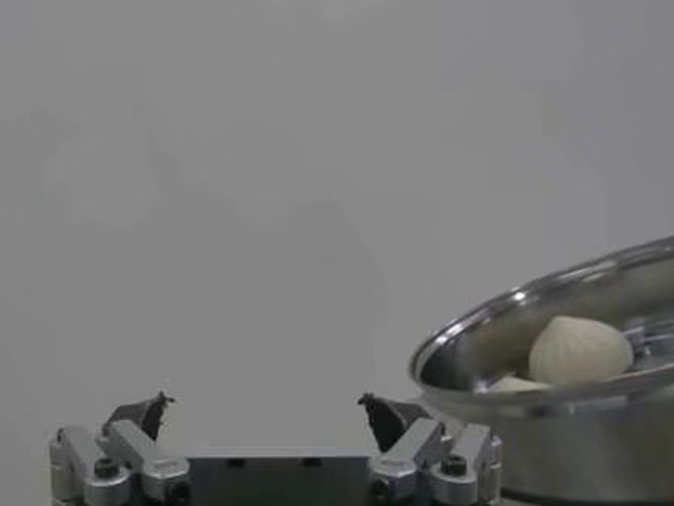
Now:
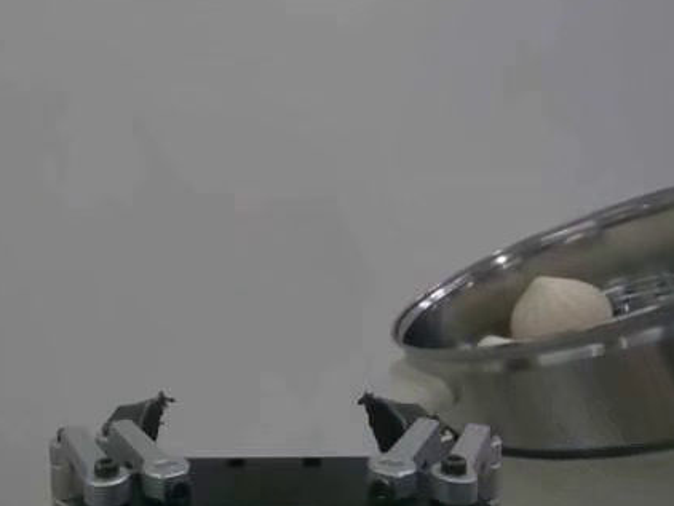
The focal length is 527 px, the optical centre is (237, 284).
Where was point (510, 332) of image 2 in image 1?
[528, 371]
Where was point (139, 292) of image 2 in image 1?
[155, 315]
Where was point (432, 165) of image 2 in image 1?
[450, 196]
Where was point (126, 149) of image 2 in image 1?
[148, 173]
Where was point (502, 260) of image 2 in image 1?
[519, 297]
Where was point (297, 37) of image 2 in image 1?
[319, 68]
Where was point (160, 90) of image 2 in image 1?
[183, 116]
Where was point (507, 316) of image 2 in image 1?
[525, 354]
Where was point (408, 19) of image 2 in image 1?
[429, 53]
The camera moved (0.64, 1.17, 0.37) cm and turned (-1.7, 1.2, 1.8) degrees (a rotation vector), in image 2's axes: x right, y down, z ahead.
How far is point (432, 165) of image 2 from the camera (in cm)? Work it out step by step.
Same point in image 1: (450, 196)
Lens distortion: small
Without the rotation = (450, 196) rotated by (1.7, -1.2, -1.8) degrees = (435, 174)
Shift in y = 174 - 165 = 9 px, too small to triangulate
Depth ~ 64.5 cm
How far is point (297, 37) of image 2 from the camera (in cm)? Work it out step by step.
Same point in image 1: (319, 68)
Lens distortion: small
Without the rotation = (319, 68) rotated by (1.7, -1.2, -1.8) degrees = (302, 48)
Shift in y = 48 - 37 = 11 px
Pixels from centre = 48 - 284 = -236 px
Depth = (focal length * move down - pixels from centre * move ahead) / shift = (527 * 1.17 - (-236) * 0.37) / 11 = (616.59 - (-87.32)) / 11 = 703.91 / 11 = 64.0 cm
